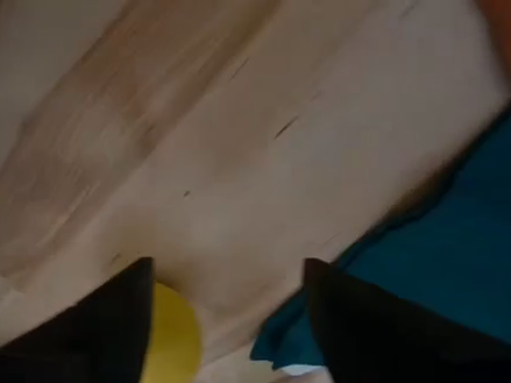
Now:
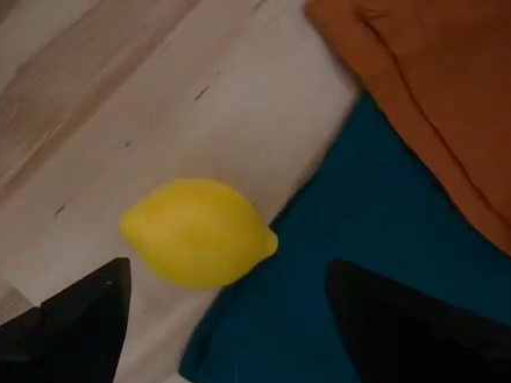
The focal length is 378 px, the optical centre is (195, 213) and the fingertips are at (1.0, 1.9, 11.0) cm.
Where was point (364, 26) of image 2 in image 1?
out of view
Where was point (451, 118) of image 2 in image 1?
out of view
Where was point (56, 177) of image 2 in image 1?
[106, 232]
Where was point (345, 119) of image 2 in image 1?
[489, 125]
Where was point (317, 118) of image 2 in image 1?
[444, 133]
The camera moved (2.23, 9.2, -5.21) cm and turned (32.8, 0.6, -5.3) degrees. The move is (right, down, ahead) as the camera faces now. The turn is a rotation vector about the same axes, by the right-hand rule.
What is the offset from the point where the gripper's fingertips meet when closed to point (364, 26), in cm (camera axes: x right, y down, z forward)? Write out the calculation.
In image 1: out of view, so can't triangulate
Depth by eye ≈ 15.4 cm
Right of the camera = (x − centre x) × depth / focal length = (364 − 195) × 15.4 / 378 = 6.9 cm
Down from the camera = (y − centre y) × depth / focal length = (26 − 213) × 15.4 / 378 = -7.6 cm
From the fingertips = (right, down, depth) − fingertips = (6.9, -7.6, 15.4) − (1.0, 1.9, 11.0) = (5.9, -9.5, 4.4) cm
Between the fingers? no
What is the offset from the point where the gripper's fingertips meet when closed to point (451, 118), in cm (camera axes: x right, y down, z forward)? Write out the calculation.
In image 1: out of view, so can't triangulate
Depth by eye ≈ 16.2 cm
Right of the camera = (x − centre x) × depth / focal length = (451 − 195) × 16.2 / 378 = 11.0 cm
Down from the camera = (y − centre y) × depth / focal length = (118 − 213) × 16.2 / 378 = -4.1 cm
From the fingertips = (right, down, depth) − fingertips = (11.0, -4.1, 16.2) − (1.0, 1.9, 11.0) = (10.0, -6.0, 5.2) cm
Between the fingers? no
